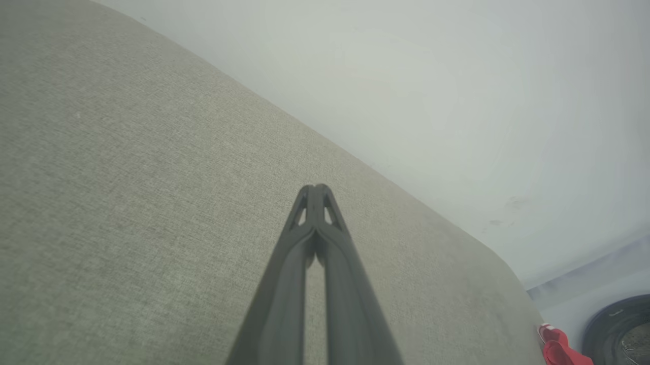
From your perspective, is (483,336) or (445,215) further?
(445,215)

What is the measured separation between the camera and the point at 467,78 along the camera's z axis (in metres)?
0.57

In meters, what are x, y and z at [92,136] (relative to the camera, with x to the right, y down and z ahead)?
(-0.185, -0.029, 0.194)

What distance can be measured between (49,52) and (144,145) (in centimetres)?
14.5

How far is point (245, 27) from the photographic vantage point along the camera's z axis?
52.7 centimetres

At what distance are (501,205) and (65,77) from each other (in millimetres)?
1002

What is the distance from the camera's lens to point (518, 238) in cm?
86.1

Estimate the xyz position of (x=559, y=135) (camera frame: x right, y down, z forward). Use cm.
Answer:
(63.0, -10.0, 64.0)

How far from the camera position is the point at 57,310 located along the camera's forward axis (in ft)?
0.40

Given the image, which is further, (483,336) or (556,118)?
(556,118)

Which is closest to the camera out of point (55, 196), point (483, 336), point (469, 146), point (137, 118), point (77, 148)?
point (55, 196)

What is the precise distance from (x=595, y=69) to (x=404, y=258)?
66.8 centimetres

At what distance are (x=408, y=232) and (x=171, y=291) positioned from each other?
1.075ft

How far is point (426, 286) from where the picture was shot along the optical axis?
12.68 inches

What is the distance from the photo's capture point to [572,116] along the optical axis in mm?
609

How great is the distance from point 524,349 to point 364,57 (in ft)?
2.01

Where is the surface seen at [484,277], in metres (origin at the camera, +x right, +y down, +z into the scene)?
(0.305, 0.196, 0.459)

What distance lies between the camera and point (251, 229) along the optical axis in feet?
0.73

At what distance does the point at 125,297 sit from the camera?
0.14 meters

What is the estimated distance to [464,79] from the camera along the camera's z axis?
571 millimetres

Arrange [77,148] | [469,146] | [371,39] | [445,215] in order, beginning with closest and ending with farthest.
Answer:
1. [77,148]
2. [371,39]
3. [469,146]
4. [445,215]

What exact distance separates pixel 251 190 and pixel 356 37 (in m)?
0.44
